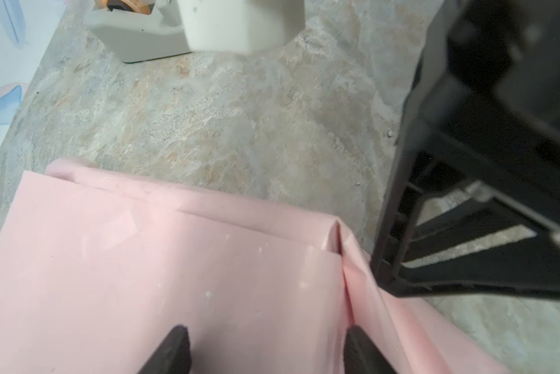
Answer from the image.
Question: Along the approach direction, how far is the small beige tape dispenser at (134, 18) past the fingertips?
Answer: Approximately 24.4 cm.

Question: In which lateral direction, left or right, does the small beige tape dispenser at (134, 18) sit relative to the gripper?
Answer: Left.

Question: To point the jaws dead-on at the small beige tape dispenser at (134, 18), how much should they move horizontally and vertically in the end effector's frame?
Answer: Left: 12.0 cm; up: 7.8 cm.

